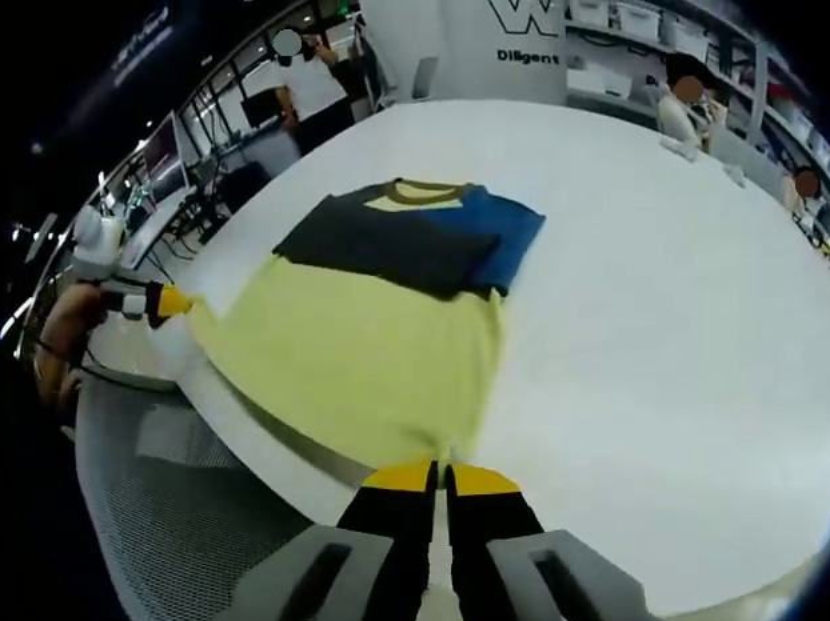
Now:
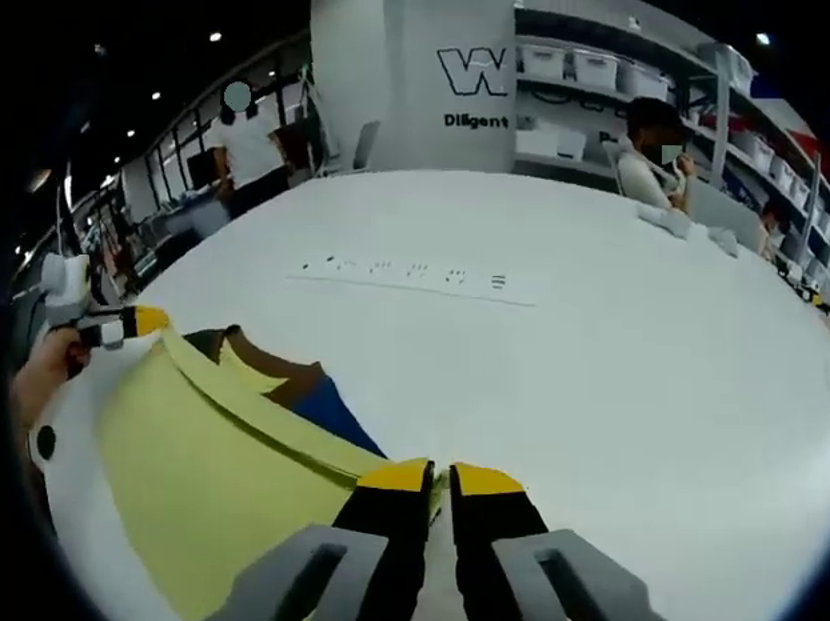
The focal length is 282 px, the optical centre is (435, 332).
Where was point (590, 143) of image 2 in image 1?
[635, 84]
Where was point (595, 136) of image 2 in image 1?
[641, 79]
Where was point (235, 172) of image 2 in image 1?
[298, 106]
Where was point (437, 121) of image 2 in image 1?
[490, 56]
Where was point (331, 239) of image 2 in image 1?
[451, 139]
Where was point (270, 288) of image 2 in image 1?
[423, 160]
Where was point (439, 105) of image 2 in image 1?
[492, 42]
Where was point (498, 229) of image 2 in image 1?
[559, 140]
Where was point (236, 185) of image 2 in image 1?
[301, 118]
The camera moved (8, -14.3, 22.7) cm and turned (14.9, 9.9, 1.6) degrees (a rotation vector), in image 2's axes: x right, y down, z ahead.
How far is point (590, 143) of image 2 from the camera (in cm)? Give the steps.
In image 1: (635, 84)
Lens distortion: too large to triangulate
Estimated depth: about 163.1 cm
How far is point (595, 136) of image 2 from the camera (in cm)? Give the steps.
In image 1: (641, 79)
Lens distortion: too large to triangulate
Estimated depth: about 157.3 cm
